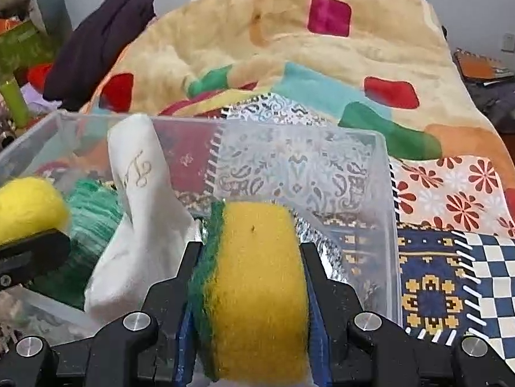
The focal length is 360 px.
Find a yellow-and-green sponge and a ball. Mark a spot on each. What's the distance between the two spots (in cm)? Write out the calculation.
Yellow-and-green sponge: at (253, 294), depth ≈ 8.8 cm
Ball: at (24, 210), depth ≈ 14.0 cm
Gap across the image ≈ 10.4 cm
Depth gap = 14.0 - 8.8 = 5.2 cm
Total distance = √(gap across the image² + depth gap²) = √(10.4² + 5.2²) = 11.6 cm
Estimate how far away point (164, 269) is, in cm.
12.0
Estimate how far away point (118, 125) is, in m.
0.156
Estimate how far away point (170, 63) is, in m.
0.709
